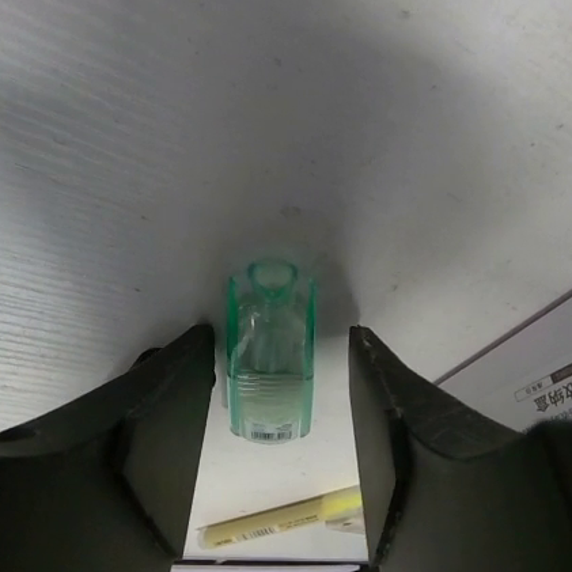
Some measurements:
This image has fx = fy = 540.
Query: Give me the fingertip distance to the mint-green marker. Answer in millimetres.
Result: 14
